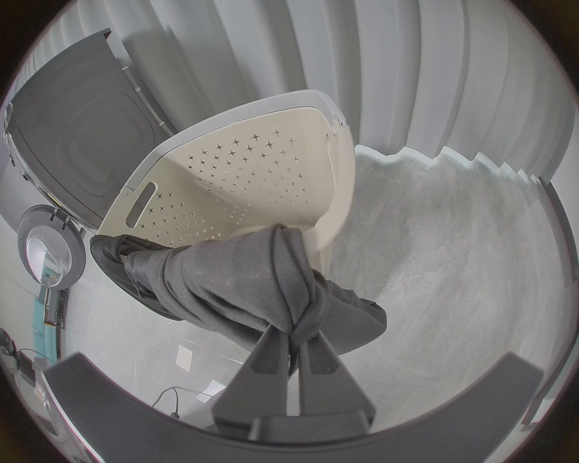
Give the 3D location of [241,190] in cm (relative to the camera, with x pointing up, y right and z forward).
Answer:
(10.2, -12.3, 38.2)

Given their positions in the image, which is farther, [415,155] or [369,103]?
[415,155]

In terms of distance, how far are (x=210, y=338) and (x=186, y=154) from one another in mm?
500

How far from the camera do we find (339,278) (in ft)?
1.278

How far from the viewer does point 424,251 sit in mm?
357

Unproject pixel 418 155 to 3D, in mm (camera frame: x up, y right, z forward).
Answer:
(327, 550, 515)

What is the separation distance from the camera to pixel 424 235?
14.88 inches

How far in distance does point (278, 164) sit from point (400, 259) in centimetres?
39.3

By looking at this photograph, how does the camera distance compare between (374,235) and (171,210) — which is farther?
(374,235)

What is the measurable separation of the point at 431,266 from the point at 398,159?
1.538ft

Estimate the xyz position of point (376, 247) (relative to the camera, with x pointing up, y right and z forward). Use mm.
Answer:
(-46, 243, 404)

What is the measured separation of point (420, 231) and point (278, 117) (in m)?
0.482

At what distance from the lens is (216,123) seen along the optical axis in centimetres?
23.6

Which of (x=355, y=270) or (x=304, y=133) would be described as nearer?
(x=304, y=133)

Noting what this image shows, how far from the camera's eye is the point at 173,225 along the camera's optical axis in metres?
0.327

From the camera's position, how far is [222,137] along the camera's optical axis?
25.7cm

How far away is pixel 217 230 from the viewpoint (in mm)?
466

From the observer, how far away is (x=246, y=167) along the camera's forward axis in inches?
12.48

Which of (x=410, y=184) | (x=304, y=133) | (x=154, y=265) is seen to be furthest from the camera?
(x=410, y=184)

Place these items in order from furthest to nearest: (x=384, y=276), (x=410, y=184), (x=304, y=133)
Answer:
(x=410, y=184) → (x=384, y=276) → (x=304, y=133)

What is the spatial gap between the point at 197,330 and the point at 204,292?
488mm

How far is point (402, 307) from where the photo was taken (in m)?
0.308

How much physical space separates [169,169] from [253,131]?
22.4cm
